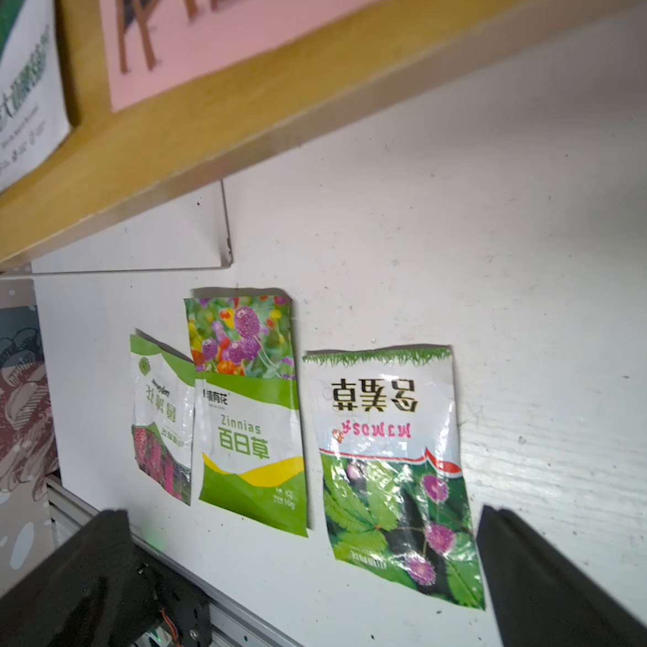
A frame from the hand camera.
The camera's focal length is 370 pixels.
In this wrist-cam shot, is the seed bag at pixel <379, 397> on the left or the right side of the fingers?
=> From what I can see, right.
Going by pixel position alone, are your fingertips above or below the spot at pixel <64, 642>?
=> The fingertips appear above the spot at pixel <64, 642> in the photo.
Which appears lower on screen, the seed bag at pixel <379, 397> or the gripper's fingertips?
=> In the picture, the gripper's fingertips appear lower than the seed bag at pixel <379, 397>.
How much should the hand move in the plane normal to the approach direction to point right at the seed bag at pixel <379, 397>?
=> It's 4.8 cm to the right and 6.2 cm down.
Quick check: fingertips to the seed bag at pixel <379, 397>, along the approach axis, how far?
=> Roughly 13.1 cm ahead of the tips.
